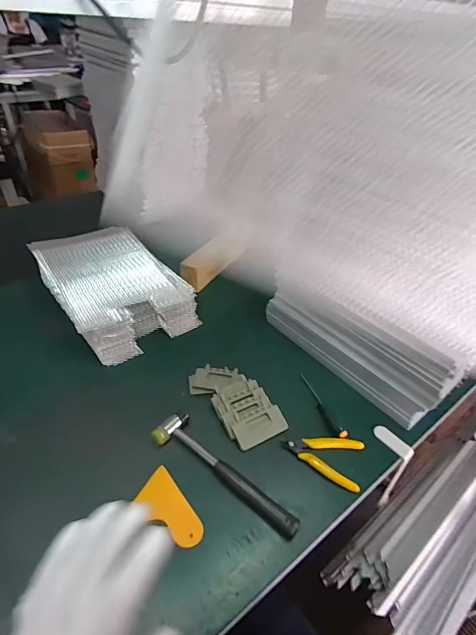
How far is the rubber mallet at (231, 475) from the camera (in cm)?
52.4
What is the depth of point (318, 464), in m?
0.55
